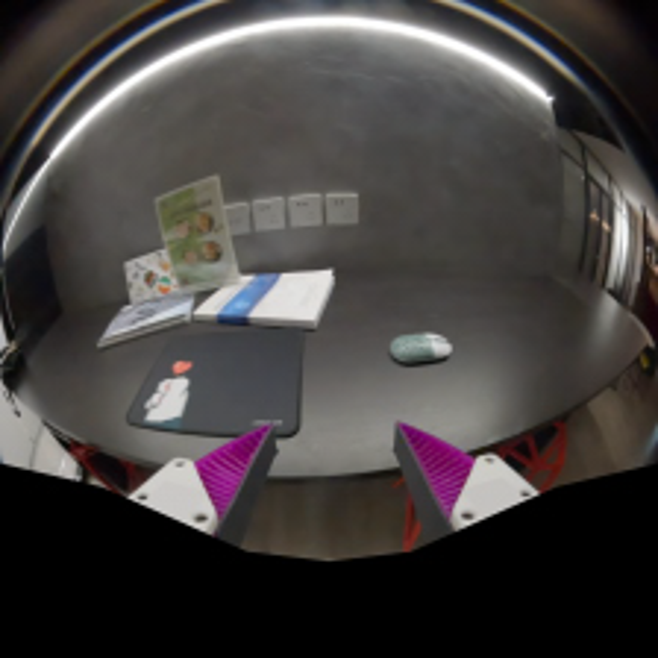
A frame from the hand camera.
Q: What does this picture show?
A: It shows a wide-angle view from a gripper facing a dark table with a mouse, a mouse mat and some printed items on it.
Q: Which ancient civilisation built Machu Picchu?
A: The Inca built Machu Picchu.
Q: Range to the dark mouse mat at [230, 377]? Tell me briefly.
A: About 387 millimetres from the camera.
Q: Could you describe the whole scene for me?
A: A dark table stands against a grey wall, with a row of white sockets on the wall and a bright strip of light curving above. On the table are a dark mouse mat with a cartoon design, a pale grey-green mouse, a white box or stack with a blue band, and some printed cards or booklets. Two gripper fingers with purple ribbed insides reach in from the bottom.
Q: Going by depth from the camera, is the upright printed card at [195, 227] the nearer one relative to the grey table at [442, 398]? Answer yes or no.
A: No.
